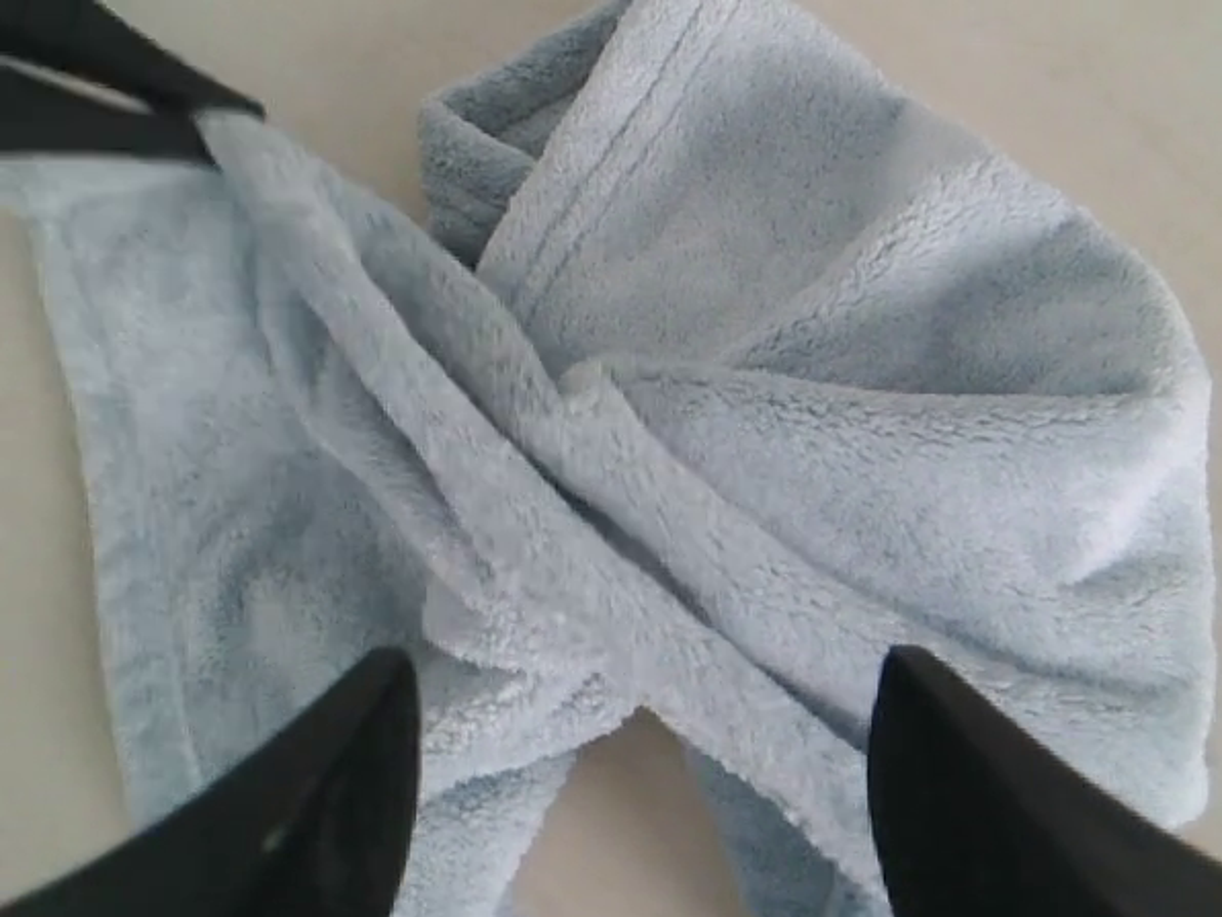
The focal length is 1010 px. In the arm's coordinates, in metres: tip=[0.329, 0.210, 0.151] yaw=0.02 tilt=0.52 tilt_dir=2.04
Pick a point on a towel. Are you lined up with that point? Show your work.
Towel: at (745, 388)
Going straight down, the gripper lands at: (731, 658)
Error right in the picture: about 0.000 m
Error up in the picture: about 0.053 m
Picture right, in the arm's axes = (cos(yaw), sin(yaw)) = (cos(0.02), sin(0.02)) = (1.000, 0.020)
Picture up, in the arm's axes = (-sin(yaw), cos(yaw)) = (-0.020, 1.000)
Move = error right * picture right + error up * picture up = 0.000 * (1.000, 0.020) + 0.053 * (-0.020, 1.000) = (-0.001, 0.053) m
New position = tip + move = (0.329, 0.210) + (-0.001, 0.053) = (0.328, 0.263) m
Distance to move = sqrt((-0.001)^2 + 0.053^2) = 0.053 m
Lined up (within 0.02 m)? 0.053 >= 0.02, so no
